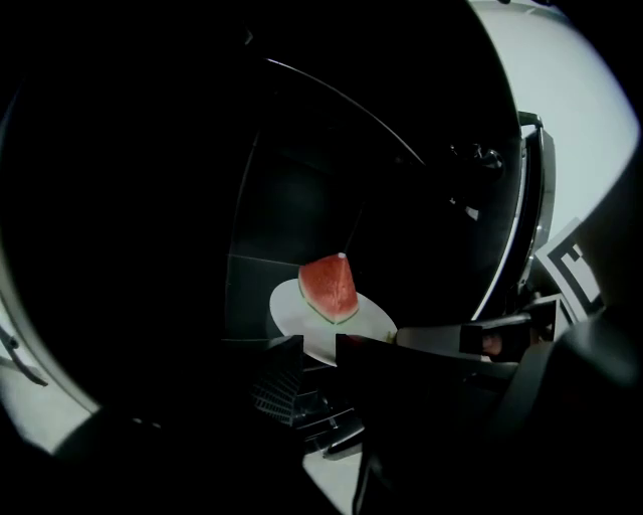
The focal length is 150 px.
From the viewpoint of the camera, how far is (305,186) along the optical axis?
308mm

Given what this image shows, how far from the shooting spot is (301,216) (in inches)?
13.04

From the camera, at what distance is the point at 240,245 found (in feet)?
0.968

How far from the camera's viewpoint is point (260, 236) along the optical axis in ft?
1.008

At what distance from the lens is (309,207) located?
330 mm

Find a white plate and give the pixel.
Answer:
(352, 320)

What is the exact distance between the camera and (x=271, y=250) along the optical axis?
330mm
